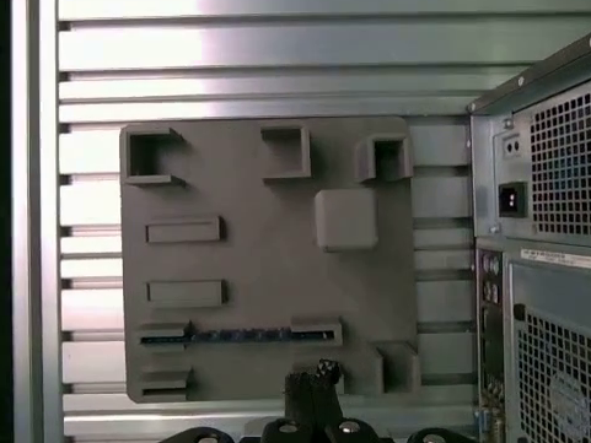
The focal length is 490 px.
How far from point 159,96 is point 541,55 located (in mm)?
297

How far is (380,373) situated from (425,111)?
0.196 m

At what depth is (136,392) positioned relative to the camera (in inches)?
13.33

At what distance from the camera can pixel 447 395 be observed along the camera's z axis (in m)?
0.376

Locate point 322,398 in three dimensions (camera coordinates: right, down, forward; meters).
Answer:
(0.008, 0.052, 0.146)

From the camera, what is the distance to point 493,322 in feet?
1.121

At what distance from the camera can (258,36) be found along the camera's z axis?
36.7 cm

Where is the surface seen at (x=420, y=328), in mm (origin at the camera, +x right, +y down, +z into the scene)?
(96, 81, 377)

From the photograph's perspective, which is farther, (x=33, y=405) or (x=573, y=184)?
(x=33, y=405)

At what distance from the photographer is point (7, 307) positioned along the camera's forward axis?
3.725ft

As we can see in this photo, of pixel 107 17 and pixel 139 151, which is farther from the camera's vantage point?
pixel 107 17

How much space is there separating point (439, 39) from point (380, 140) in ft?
0.362

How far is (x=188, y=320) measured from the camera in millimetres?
359

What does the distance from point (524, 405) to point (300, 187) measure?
20.3 centimetres

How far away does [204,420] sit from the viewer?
369mm

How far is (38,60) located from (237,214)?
0.196 m

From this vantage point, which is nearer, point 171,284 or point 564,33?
point 171,284

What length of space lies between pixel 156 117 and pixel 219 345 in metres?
0.179

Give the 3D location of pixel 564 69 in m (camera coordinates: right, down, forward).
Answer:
(0.137, -0.078, 0.247)

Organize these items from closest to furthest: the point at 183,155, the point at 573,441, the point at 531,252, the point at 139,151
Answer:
the point at 573,441
the point at 531,252
the point at 139,151
the point at 183,155

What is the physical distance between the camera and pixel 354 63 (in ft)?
1.214

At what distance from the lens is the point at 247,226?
36.2cm

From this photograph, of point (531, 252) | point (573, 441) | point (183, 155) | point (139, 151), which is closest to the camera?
point (573, 441)
